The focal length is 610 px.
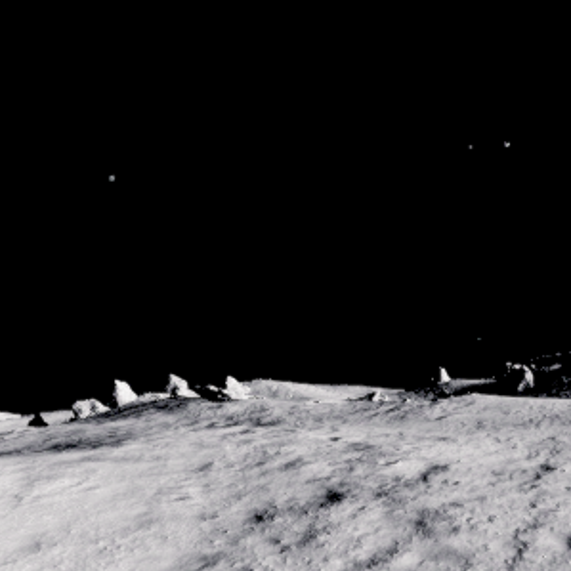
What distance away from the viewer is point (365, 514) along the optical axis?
1163cm

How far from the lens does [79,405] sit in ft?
215

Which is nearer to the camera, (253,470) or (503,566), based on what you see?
(503,566)

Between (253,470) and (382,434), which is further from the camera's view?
(382,434)

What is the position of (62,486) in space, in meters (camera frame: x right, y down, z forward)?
(-5.12, 4.69, 13.37)

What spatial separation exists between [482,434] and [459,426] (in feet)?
9.80

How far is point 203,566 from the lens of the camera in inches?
360

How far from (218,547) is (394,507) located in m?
4.12

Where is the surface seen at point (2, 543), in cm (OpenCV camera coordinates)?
(-495, 457, 1003)

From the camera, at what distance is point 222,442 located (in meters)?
21.1

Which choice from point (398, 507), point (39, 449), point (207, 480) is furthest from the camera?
point (39, 449)

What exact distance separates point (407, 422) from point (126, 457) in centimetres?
1627

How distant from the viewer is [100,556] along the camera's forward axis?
9507 millimetres

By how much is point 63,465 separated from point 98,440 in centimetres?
911

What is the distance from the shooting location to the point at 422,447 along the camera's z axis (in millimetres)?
19829

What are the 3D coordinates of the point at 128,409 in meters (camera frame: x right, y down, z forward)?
(-12.33, 10.22, 47.06)

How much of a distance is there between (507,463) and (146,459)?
9.95 metres

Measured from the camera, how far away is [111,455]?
1688 centimetres

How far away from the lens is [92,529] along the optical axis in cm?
1071

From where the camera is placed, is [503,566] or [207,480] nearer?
[503,566]

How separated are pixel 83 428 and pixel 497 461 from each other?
22.3m

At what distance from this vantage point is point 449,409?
106 feet

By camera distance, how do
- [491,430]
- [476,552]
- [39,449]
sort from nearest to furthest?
[476,552] < [39,449] < [491,430]
